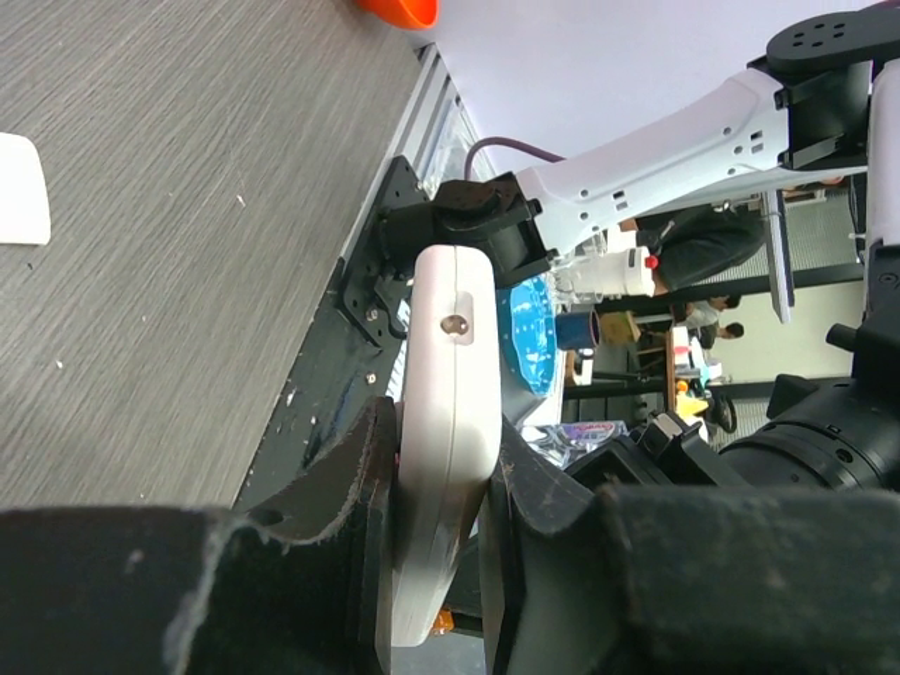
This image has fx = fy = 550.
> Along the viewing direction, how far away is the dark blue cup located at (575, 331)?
89.2 cm
